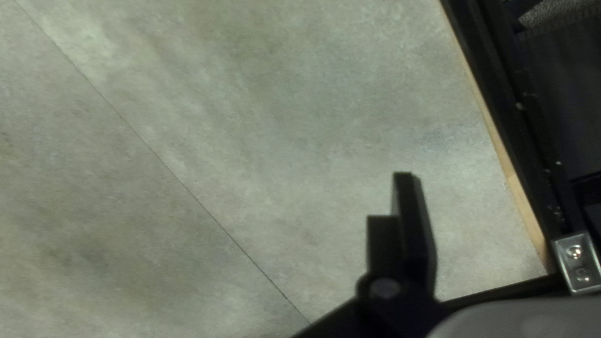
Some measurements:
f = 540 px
Q: I need to know: is the point at (x=350, y=41) over 10 centimetres from the camera?
A: Yep.
Q: Pick the farther one: the point at (x=89, y=258) or the metal bracket at pixel (x=578, y=262).
A: The point at (x=89, y=258).
Q: Which is further into the scene, the point at (x=125, y=267) or the point at (x=87, y=102)?
A: The point at (x=125, y=267).
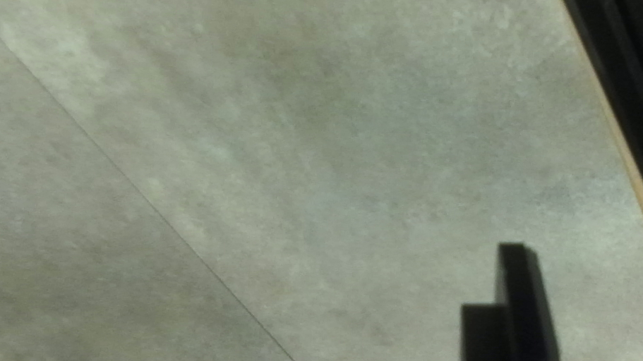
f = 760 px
Q: I need to know: is the point at (x=3, y=26) over 10 centimetres from the camera?
A: Yep.
Q: Pick the farther one: the point at (x=353, y=289) or the point at (x=332, y=11).
A: The point at (x=353, y=289).
Q: Which is further into the scene, the point at (x=299, y=100) or the point at (x=128, y=237)?
A: The point at (x=128, y=237).
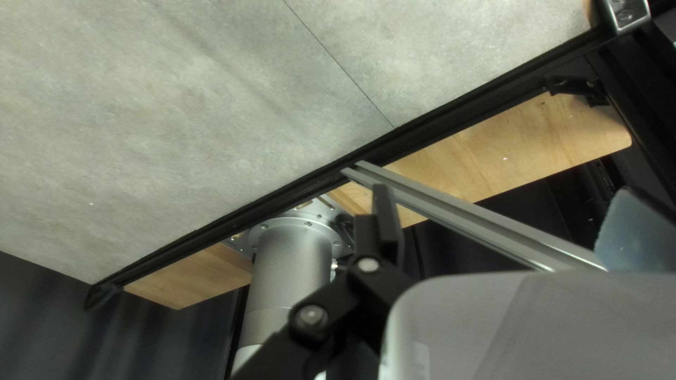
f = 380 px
Q: I need to know: is the point at (x=97, y=195) over 20 centimetres from the camera?
A: Yep.
Q: Pick the farther one: the point at (x=518, y=38) or the point at (x=235, y=168).
A: The point at (x=235, y=168).
Q: Which is further into the scene, the point at (x=57, y=87) or the point at (x=180, y=262)?
A: The point at (x=180, y=262).
